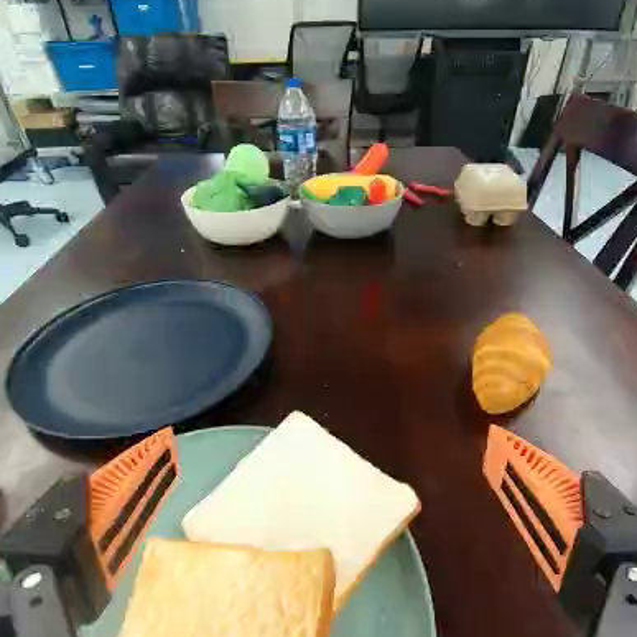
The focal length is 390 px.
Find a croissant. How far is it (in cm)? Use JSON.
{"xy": [511, 366], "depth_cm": 34.1}
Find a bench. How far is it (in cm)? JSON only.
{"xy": [399, 303], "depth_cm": 48.3}
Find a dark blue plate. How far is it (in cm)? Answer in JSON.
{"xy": [140, 356], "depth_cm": 40.7}
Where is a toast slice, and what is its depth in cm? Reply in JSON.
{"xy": [218, 634], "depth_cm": 19.2}
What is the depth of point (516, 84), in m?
2.70
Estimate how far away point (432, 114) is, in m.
2.81
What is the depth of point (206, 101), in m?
2.52
